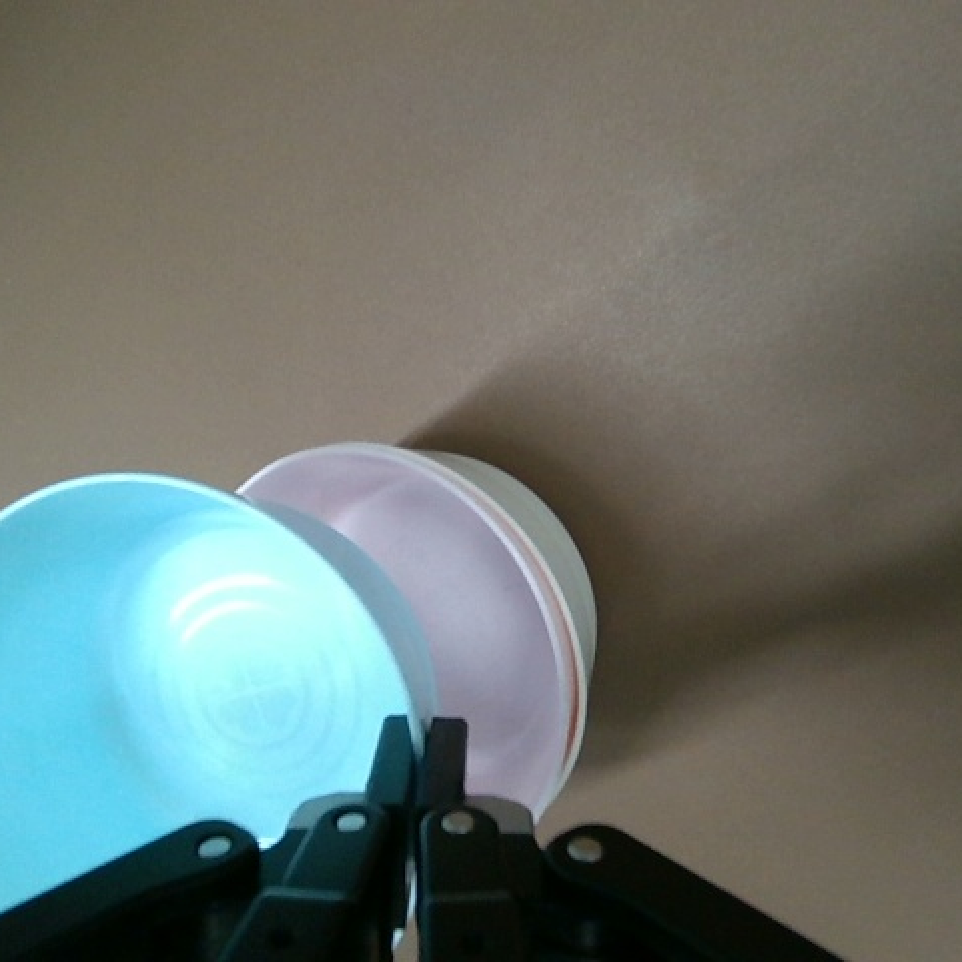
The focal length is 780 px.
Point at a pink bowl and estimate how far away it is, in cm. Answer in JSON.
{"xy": [486, 602], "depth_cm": 23.8}
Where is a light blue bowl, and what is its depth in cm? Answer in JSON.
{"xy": [135, 682], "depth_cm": 19.8}
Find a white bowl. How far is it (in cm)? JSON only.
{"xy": [552, 552], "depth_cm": 20.5}
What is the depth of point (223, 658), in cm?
19.5
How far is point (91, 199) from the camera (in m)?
0.291
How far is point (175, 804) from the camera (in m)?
0.198
